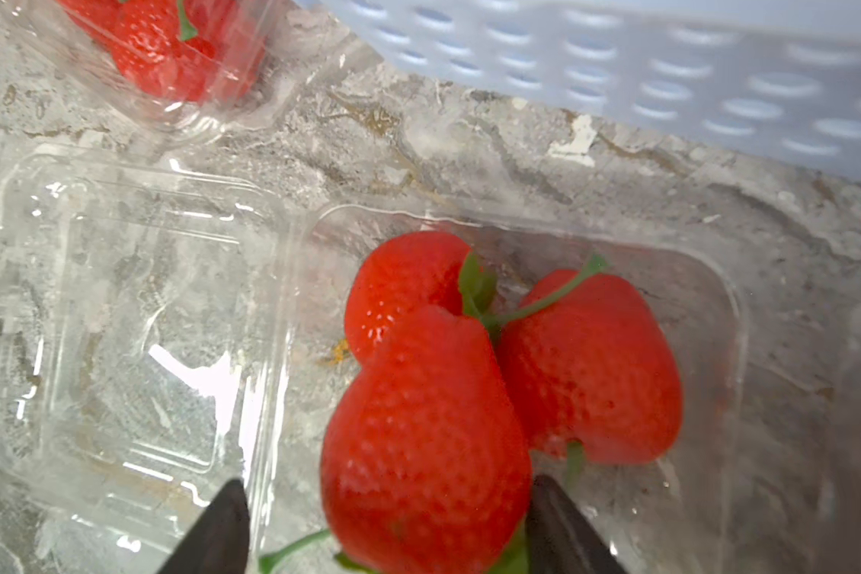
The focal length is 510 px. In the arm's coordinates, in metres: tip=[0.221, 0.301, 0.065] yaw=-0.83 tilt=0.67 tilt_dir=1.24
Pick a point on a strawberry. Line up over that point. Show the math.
Strawberry: pixel (422, 447)
Going straight down, the gripper lands at: (396, 509)
Gap right in the image ≈ 0.007 m
Gap up in the image ≈ 0.014 m
Image right, in the arm's axes = (cos(yaw), sin(yaw)) = (cos(-0.83), sin(-0.83)) = (0.675, -0.738)
Image up, in the arm's axes = (-sin(yaw), cos(yaw)) = (0.738, 0.675)
Move = gap right × image right + gap up × image up = 0.007 × (0.675, -0.738) + 0.014 × (0.738, 0.675) = (0.015, 0.004) m
New position = tip + move = (0.221, 0.301) + (0.015, 0.004) = (0.236, 0.305) m
Distance to move = √(0.015² + 0.004²) = 0.016 m
Already lined up (within 0.02 m)? 0.016 < 0.02, so yes
